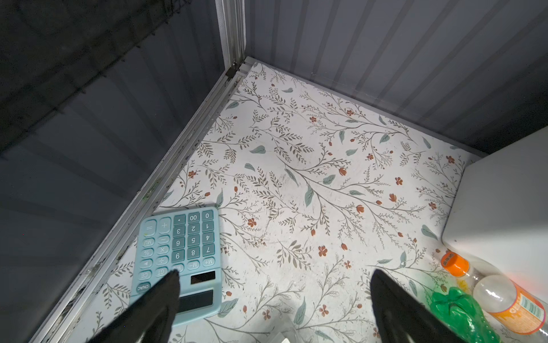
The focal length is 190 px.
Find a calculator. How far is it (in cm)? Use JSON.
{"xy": [177, 241], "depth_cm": 28.9}
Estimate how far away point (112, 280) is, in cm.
27.8
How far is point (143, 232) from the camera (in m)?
0.292
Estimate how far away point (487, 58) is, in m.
0.329
